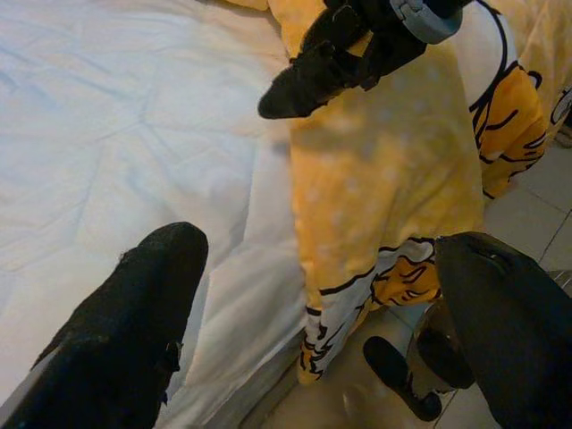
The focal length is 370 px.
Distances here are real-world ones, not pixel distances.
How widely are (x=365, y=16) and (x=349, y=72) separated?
0.090 feet

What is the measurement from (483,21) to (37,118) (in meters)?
0.38

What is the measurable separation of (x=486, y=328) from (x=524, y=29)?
44.6 cm

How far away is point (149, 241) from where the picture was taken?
0.09 meters

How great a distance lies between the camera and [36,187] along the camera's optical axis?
258 mm

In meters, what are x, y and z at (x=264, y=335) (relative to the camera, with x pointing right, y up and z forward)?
(-0.020, -0.094, 0.285)

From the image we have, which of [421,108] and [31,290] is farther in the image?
[421,108]

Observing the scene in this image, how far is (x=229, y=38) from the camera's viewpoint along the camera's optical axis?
1.109 ft

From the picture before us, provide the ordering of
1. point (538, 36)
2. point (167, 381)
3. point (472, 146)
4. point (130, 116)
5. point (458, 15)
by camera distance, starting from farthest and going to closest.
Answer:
1. point (538, 36)
2. point (472, 146)
3. point (130, 116)
4. point (458, 15)
5. point (167, 381)

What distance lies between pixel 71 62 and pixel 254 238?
0.23 metres

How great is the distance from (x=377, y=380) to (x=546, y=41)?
64.7 cm

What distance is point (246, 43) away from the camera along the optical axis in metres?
0.34

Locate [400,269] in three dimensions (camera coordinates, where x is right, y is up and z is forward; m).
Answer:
(0.130, -0.064, 0.430)

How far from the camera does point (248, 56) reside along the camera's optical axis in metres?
0.33

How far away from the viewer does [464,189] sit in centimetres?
35.3

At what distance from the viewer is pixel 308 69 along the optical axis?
0.20 metres

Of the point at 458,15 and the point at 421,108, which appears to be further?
the point at 421,108

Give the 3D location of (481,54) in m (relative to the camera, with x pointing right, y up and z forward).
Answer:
(0.167, 0.141, 0.318)

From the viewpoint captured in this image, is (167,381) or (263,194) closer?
(167,381)

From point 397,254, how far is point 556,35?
0.33m

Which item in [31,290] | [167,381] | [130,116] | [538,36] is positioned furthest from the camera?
[538,36]

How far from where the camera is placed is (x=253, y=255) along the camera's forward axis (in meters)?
0.27

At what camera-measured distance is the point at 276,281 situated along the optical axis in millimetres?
278
